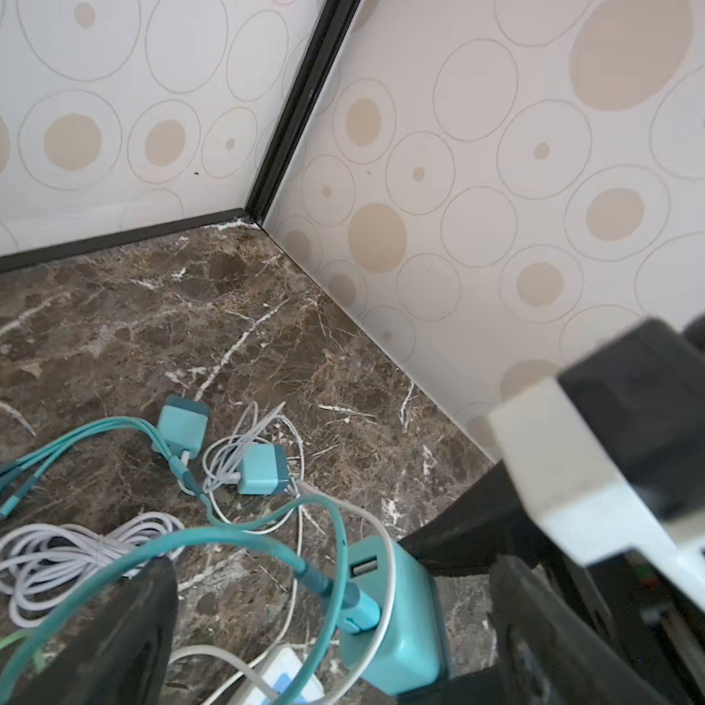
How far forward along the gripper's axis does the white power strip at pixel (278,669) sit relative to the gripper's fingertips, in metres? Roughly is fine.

Looks like 0.09 metres.

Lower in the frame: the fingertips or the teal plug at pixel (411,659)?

In the frame, the teal plug at pixel (411,659) appears lower than the fingertips.

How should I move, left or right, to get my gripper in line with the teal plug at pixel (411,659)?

Right.

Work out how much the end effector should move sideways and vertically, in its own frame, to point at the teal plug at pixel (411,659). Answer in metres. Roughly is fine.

Go 0.03 metres right and 0.06 metres down.

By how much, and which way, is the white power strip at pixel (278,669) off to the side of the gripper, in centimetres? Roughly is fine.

Roughly 4 centimetres left.

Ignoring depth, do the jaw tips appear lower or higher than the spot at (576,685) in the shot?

The jaw tips are higher in the shot.

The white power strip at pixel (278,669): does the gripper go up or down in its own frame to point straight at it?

It's down.

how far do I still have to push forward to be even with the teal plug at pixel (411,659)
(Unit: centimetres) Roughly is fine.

I'd say 1 centimetre.

